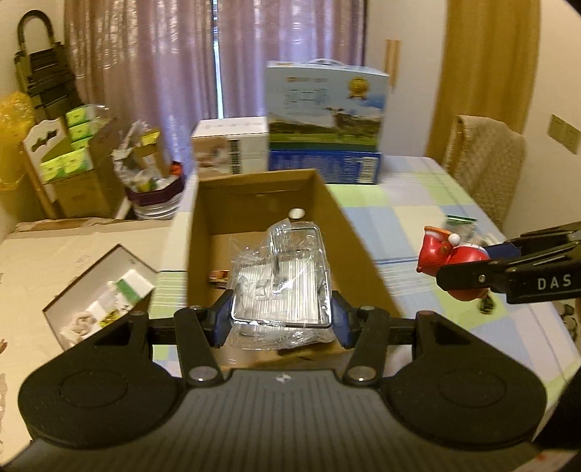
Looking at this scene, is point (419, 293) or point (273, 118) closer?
point (419, 293)

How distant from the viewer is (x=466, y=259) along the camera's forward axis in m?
0.17

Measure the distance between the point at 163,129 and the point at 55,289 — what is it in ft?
4.00

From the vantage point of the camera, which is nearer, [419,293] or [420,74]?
[419,293]

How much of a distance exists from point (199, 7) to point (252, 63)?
483mm

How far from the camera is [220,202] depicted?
480 millimetres

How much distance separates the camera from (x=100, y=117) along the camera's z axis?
3.546 ft

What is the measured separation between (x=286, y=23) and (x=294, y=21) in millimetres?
49

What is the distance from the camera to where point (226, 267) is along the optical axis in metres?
0.47

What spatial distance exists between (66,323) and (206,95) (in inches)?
54.84

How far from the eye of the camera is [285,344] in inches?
5.06

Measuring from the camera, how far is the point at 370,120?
1.901 feet

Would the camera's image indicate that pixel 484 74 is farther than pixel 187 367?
Yes

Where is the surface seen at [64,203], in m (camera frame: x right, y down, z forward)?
(-1.015, -0.121, 0.950)

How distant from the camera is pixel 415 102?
0.86 metres

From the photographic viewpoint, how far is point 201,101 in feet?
4.84

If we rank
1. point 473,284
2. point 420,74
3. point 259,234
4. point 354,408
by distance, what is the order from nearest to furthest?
1. point 354,408
2. point 473,284
3. point 259,234
4. point 420,74

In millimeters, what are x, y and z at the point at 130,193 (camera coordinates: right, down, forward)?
(-698, -164, 1090)

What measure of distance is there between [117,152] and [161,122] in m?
0.65

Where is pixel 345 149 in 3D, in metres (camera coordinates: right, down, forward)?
(0.151, -0.194, 0.627)

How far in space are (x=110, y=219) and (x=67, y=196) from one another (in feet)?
0.84

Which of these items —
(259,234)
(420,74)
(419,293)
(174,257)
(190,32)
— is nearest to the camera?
(419,293)

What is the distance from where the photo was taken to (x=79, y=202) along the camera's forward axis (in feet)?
3.18
